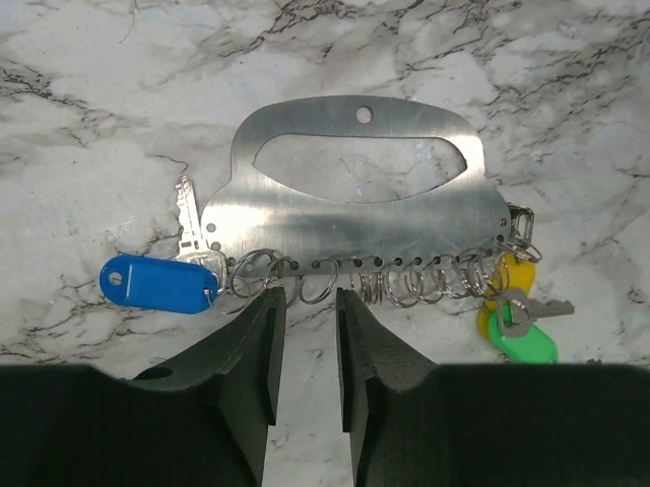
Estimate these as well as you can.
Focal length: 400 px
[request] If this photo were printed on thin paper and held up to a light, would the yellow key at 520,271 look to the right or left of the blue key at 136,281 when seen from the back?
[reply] left
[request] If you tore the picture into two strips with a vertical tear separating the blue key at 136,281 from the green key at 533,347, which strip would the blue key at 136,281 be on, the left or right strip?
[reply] left
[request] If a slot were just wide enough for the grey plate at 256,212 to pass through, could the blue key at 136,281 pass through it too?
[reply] yes
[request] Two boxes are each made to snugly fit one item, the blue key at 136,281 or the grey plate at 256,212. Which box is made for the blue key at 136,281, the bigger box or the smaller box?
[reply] the smaller box
